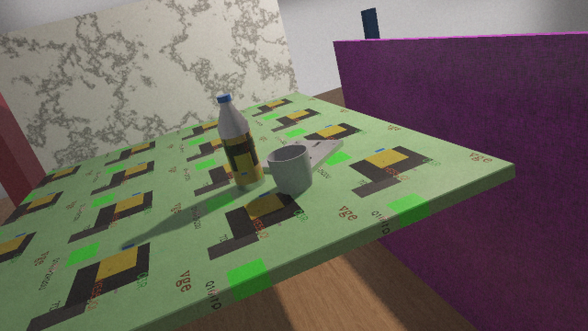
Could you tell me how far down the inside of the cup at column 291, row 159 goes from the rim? approx. 0.08 m
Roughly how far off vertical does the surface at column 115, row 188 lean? approx. 90 deg
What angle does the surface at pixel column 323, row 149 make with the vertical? approx. 89 deg
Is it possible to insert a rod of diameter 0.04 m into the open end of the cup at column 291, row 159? yes
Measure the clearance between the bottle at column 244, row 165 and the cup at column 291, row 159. approx. 0.04 m
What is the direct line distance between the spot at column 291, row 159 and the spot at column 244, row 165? approx. 0.13 m
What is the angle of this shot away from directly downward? approx. 68 deg
